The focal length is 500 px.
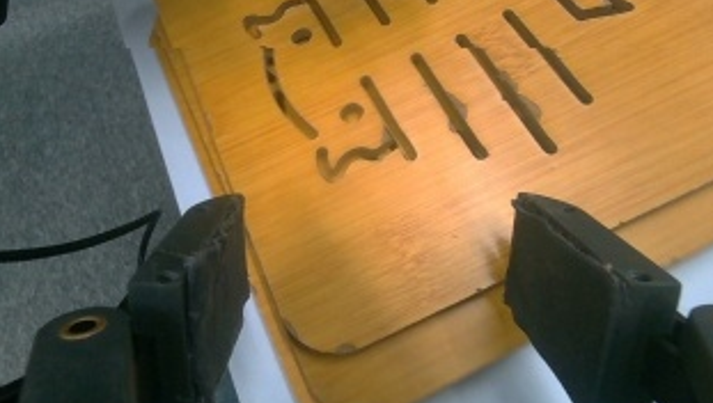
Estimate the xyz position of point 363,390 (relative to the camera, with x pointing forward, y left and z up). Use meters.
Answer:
(0.106, -0.001, -0.040)

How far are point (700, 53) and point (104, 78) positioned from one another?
113.9 centimetres

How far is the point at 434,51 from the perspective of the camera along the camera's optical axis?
13.7cm

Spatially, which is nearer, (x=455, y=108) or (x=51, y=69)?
(x=455, y=108)

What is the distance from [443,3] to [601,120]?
0.055 metres

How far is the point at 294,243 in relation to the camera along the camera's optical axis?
11.9 centimetres

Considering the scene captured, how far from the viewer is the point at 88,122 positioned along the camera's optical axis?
3.292 feet

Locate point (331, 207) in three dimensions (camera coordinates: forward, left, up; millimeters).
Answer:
(122, 6, -1)

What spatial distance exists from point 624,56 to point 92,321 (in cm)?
13.4

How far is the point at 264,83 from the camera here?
139 millimetres

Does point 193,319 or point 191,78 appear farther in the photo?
point 191,78

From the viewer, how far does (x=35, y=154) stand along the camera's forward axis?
38.74 inches

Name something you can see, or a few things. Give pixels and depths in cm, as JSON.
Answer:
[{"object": "bamboo mats", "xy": [491, 78], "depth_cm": 13.2}, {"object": "grey floor", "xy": [21, 170], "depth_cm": 97.2}]

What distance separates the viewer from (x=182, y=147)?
142 millimetres

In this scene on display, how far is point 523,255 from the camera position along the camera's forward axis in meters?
0.089

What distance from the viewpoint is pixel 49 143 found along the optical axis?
39.08 inches

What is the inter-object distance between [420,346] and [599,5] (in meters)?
0.104

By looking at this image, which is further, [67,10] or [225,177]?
[67,10]
